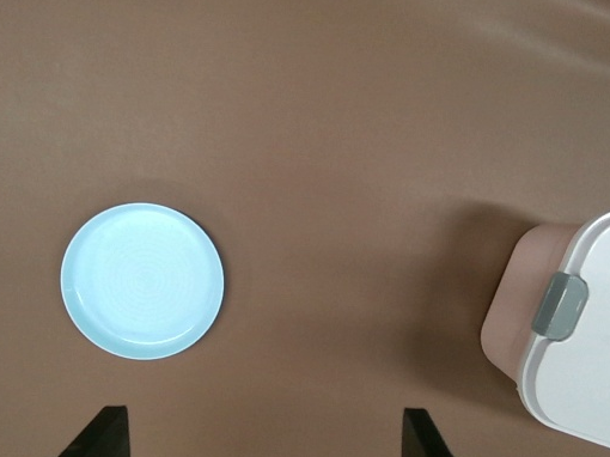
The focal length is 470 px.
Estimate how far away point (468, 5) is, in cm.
55.1
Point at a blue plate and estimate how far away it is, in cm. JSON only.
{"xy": [142, 280], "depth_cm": 55.3}
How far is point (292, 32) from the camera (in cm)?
53.5
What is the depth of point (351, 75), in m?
0.549
